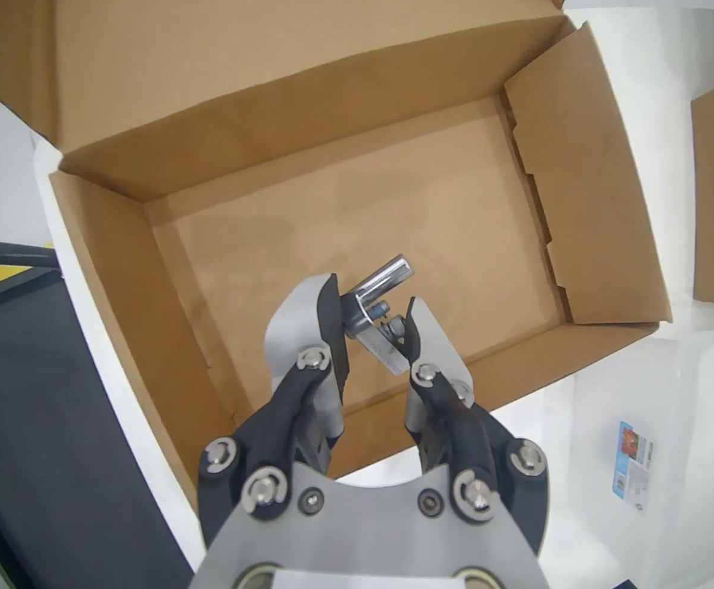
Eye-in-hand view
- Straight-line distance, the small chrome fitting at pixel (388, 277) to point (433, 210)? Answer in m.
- about 0.116 m
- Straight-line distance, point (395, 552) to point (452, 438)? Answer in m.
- about 0.030 m
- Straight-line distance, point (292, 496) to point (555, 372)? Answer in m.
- about 0.193 m
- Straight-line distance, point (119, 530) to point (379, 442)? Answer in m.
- about 0.498 m
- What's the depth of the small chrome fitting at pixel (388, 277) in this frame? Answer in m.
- about 0.141 m
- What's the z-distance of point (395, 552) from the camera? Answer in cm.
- about 5.1 cm
